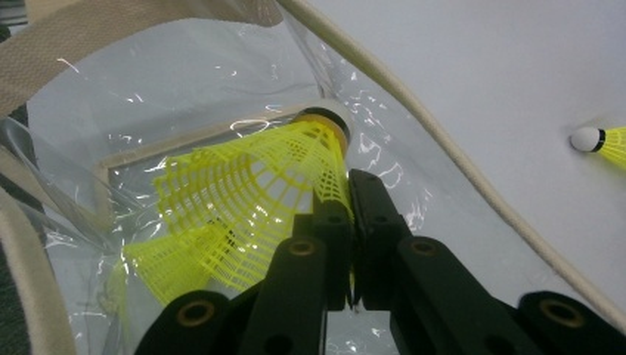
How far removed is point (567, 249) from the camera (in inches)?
12.88

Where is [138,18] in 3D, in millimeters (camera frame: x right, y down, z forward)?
(-102, -93, 185)

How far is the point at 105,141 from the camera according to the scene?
265mm

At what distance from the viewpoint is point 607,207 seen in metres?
0.35

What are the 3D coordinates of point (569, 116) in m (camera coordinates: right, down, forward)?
(0.308, -0.074, 0.382)

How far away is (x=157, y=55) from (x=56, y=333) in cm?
28.4

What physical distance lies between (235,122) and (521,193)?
0.30 meters

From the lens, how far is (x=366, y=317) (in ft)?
0.87

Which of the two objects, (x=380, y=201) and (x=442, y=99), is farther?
(x=442, y=99)

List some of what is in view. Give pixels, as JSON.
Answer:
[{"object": "yellow shuttlecock", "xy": [251, 184]}]

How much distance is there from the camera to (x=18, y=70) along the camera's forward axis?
0.16 metres

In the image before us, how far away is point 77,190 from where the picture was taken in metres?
0.25

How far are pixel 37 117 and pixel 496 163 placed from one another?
432mm

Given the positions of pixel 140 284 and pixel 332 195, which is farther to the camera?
pixel 140 284

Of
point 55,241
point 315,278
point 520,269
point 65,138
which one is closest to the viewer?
point 315,278

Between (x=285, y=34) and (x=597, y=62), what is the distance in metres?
0.41

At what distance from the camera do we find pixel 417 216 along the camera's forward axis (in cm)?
30.4

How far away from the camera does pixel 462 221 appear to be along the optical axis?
312 millimetres
